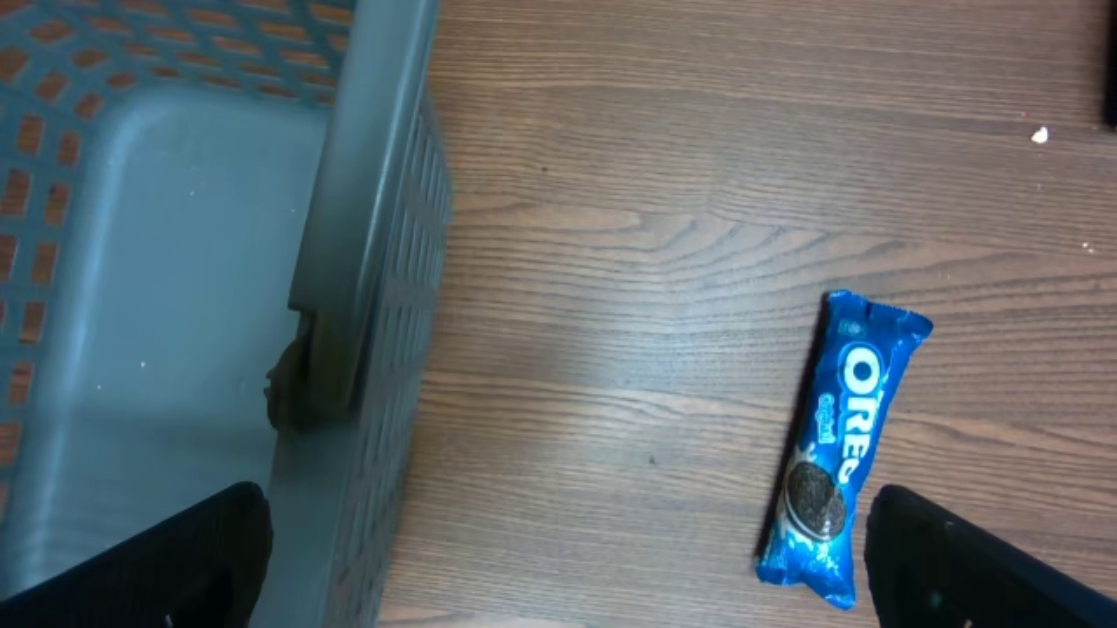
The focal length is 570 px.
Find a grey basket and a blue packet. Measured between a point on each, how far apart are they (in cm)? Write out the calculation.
Grey basket: pixel (222, 164), depth: about 38.8 cm
Blue packet: pixel (875, 337), depth: about 36.3 cm
Offset across the image: about 45.2 cm
Depth offset = 38.8 - 36.3 = 2.5 cm
Distance = sqrt(offset across the image^2 + depth offset^2) = sqrt(45.2^2 + 2.5^2) = 45.3 cm
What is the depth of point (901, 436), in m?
0.396
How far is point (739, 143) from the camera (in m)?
0.400
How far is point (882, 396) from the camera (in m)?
0.358
